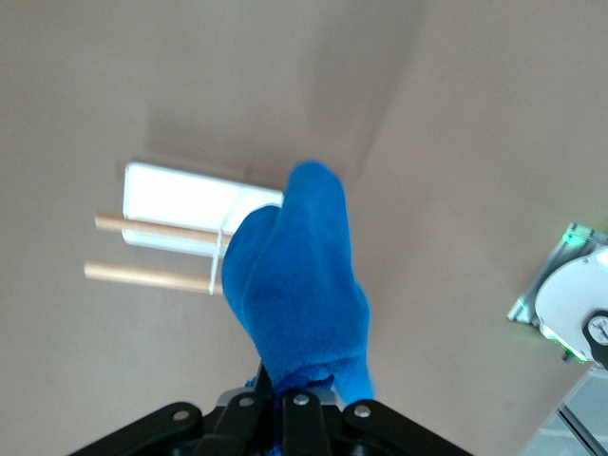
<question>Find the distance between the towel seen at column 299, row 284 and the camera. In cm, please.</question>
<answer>From the lens, the towel seen at column 299, row 284 is about 14.7 cm away.</answer>
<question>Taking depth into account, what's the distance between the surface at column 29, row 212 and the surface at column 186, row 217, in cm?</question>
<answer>The distance separating the surface at column 29, row 212 and the surface at column 186, row 217 is roughly 19.3 cm.</answer>
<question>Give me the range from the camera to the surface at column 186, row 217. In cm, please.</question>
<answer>Measured from the camera, the surface at column 186, row 217 is 48.0 cm away.</answer>
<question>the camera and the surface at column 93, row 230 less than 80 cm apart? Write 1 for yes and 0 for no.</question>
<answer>1</answer>
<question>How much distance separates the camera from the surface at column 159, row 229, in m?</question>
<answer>The depth of the surface at column 159, row 229 is 0.375 m.</answer>
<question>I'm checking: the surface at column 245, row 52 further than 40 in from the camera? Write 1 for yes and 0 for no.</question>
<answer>0</answer>
